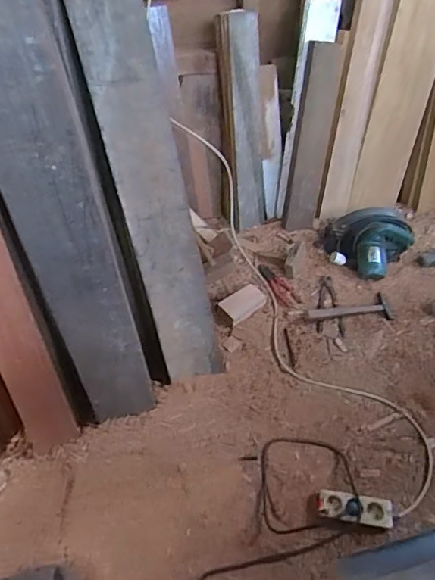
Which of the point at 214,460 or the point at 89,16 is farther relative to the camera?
the point at 214,460

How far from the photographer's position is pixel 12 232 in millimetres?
803

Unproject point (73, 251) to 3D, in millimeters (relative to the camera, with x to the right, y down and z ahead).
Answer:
(-271, -73, 849)

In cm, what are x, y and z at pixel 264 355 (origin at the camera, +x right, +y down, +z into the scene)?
(12.9, 18.0, 129.4)

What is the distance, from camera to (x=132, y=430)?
46.06 inches

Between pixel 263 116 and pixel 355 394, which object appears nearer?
pixel 355 394

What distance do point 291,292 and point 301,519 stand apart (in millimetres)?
637

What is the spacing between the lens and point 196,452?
116.9 centimetres

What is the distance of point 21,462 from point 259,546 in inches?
23.12

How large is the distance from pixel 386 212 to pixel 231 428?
80.8 centimetres

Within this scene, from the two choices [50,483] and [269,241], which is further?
[269,241]

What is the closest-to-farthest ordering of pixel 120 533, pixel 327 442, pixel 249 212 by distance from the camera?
pixel 120 533
pixel 327 442
pixel 249 212

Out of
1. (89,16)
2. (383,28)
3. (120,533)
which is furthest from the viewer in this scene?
(383,28)

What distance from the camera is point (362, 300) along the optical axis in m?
1.424

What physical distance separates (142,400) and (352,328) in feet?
2.079

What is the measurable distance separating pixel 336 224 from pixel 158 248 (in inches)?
29.11

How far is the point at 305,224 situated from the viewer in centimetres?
160.9

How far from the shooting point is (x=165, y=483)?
113.6cm

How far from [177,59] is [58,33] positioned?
67.4cm

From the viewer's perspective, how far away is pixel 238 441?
3.894 ft

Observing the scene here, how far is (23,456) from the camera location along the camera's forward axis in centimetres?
112.9

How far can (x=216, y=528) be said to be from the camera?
3.590 ft

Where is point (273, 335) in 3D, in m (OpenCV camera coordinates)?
(0.159, 0.128, 1.328)
